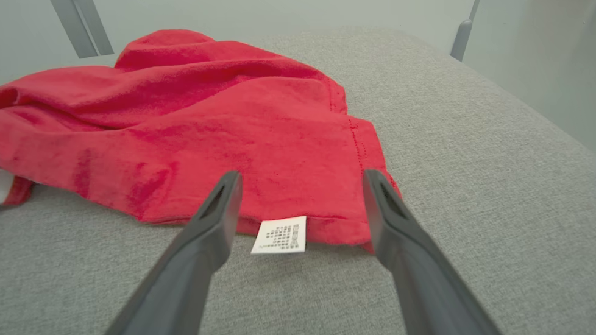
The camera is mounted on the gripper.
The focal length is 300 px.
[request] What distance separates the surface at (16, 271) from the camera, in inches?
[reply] I'd say 6.5 inches.
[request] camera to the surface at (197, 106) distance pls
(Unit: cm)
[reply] Depth: 22.0 centimetres.
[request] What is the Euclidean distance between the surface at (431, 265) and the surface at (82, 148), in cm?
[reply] Straight line: 19.2 centimetres.
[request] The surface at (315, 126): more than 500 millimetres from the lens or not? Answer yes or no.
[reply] No
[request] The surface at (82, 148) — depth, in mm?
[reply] Somewhere near 173 millimetres.
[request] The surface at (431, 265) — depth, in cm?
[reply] That's 7.1 centimetres.
